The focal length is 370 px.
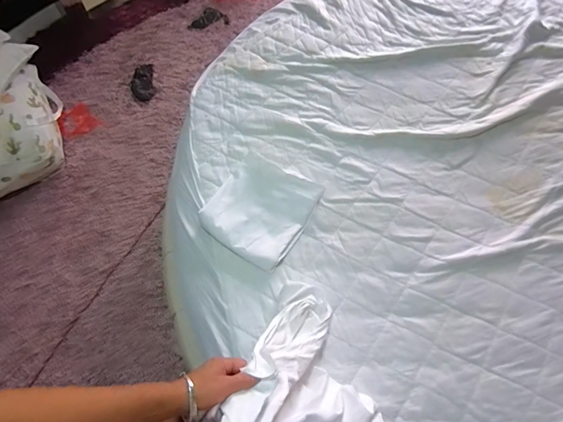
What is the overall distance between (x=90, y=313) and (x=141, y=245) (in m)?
0.310

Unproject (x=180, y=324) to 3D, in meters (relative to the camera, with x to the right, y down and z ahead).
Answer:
(-0.270, 0.305, 0.966)

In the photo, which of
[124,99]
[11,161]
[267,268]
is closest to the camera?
[267,268]

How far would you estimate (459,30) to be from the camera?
1.264 m

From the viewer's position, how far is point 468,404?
778 millimetres

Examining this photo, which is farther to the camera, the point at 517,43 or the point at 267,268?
the point at 517,43

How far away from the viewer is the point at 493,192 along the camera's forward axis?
1.012 m

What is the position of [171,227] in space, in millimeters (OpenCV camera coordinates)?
(-341, 51, 1109)

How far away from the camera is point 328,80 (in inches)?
45.83

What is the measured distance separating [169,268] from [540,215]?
1.025 meters

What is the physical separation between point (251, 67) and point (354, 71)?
0.329 meters

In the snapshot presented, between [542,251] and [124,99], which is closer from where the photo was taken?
[542,251]

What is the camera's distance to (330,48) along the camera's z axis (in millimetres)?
1216

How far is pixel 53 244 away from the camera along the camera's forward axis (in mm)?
1451

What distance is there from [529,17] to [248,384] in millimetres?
1460

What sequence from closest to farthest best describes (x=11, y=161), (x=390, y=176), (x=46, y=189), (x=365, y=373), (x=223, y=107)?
(x=365, y=373), (x=390, y=176), (x=223, y=107), (x=11, y=161), (x=46, y=189)

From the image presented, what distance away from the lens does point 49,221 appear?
1509 millimetres

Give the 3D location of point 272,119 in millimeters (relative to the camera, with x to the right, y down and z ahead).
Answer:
(-30, -275, 1102)

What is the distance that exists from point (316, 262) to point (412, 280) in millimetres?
231

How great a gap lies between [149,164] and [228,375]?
130.4cm

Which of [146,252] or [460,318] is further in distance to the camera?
[146,252]

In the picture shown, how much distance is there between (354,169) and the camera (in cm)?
103.7

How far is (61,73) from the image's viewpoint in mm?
1864
